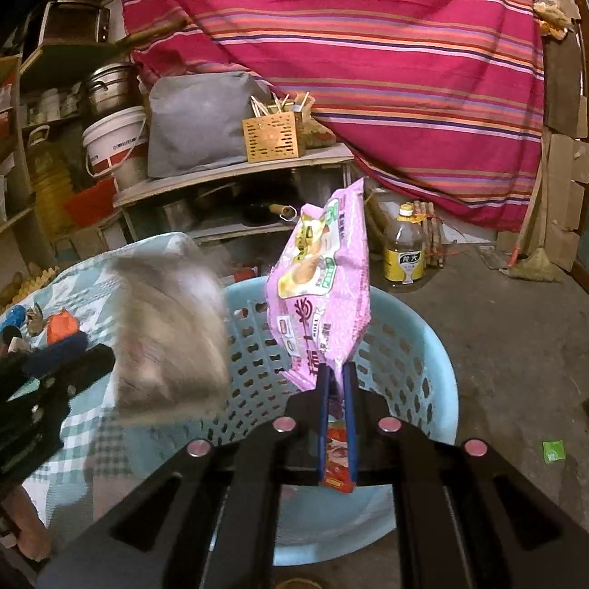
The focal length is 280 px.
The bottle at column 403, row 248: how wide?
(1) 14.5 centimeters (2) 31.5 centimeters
(1)
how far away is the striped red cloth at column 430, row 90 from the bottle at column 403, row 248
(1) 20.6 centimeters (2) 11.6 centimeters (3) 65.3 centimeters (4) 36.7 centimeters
(3)
